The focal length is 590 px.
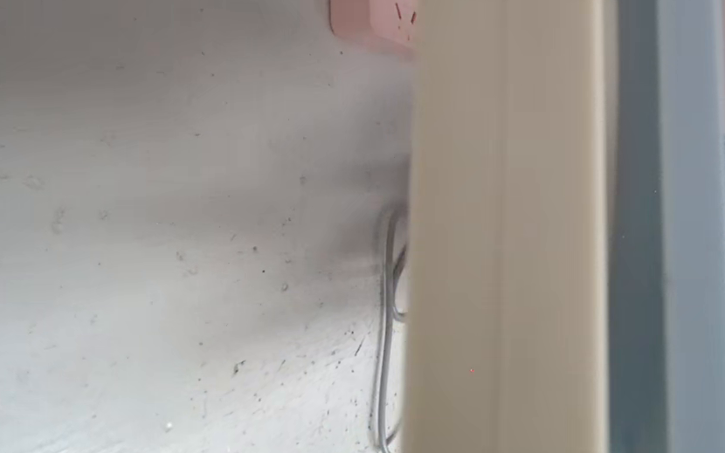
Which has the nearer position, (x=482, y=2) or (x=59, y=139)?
(x=482, y=2)

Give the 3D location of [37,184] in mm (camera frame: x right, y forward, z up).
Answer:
(-97, 205, 12)

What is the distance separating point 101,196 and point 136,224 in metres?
0.01

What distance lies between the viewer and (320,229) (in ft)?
1.00

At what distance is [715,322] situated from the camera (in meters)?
0.06

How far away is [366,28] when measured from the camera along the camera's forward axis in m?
0.29

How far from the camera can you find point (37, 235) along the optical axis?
206mm

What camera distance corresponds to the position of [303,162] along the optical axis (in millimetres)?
294

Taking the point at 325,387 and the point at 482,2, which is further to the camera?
the point at 325,387

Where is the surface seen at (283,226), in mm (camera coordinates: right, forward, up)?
(-33, 286, 0)

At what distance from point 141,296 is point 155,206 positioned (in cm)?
3.1

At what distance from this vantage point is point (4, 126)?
198mm

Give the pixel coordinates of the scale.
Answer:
(506, 264)

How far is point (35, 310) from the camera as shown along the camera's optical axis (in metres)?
0.21

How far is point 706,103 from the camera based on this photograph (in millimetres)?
61

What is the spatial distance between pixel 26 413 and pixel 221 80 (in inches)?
5.09

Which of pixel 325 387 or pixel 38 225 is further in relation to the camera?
pixel 325 387
